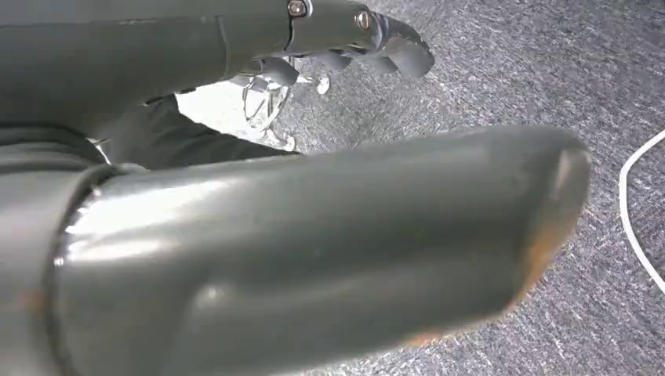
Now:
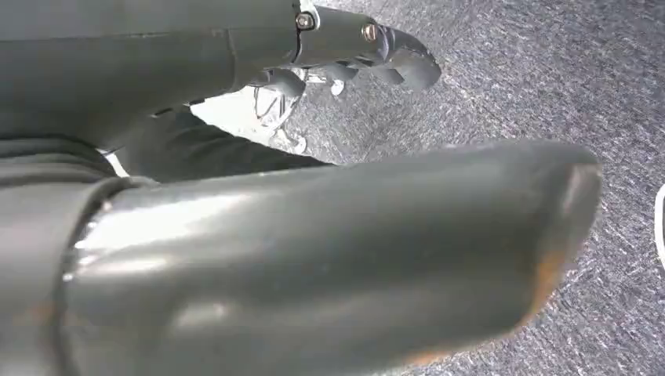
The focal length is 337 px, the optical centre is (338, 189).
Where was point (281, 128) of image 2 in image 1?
[270, 128]
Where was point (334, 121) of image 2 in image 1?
[321, 120]
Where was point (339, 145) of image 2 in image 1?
[327, 142]
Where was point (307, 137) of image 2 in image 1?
[295, 136]
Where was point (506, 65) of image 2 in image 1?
[481, 57]
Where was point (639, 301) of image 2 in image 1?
[608, 272]
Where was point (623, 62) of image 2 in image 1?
[586, 50]
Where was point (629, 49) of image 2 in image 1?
[591, 37]
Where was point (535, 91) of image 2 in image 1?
[508, 80]
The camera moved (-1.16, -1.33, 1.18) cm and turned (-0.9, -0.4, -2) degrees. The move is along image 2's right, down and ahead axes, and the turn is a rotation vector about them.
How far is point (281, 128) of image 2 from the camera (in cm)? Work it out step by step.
Match in image 1: (270, 128)
Lens distortion: small
With the camera's turn undone = (270, 128) rotated by (0.9, 0.4, 2) degrees = (275, 120)
Parallax in y = 120 - 128 = -8 px, too small to triangulate
Depth by eye ≈ 46.3 cm
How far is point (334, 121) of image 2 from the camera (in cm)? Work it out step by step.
Match in image 1: (321, 120)
Lens distortion: small
With the camera's turn undone = (321, 120) rotated by (0.9, 0.4, 2) degrees = (326, 114)
Parallax in x = 326 - 334 = -8 px, too small to triangulate
Depth by eye ≈ 46.2 cm
